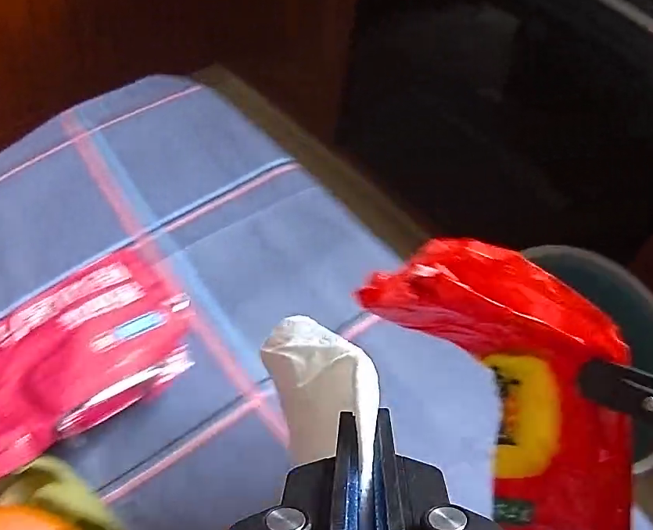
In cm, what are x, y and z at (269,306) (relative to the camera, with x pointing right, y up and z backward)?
(-3.7, -2.7, -30.9)

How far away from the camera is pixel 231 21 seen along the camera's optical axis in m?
1.092

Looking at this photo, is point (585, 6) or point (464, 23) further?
point (464, 23)

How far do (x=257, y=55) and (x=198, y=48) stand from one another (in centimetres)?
18.5

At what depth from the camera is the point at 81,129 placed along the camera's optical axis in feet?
1.366

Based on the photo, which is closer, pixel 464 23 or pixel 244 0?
pixel 464 23

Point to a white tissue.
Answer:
[327,394]

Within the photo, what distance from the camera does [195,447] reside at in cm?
24.8

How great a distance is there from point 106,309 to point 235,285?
88 millimetres

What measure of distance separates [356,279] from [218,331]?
0.099m

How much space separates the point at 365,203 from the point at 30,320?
2.715ft

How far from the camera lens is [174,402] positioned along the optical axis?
264 millimetres

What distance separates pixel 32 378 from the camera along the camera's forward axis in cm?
22.4

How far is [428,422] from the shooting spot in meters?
0.268

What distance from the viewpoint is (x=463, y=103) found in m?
0.692

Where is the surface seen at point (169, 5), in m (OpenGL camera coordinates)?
(-0.380, 0.626, -0.992)

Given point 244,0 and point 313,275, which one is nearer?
point 313,275

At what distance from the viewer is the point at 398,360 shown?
293 mm
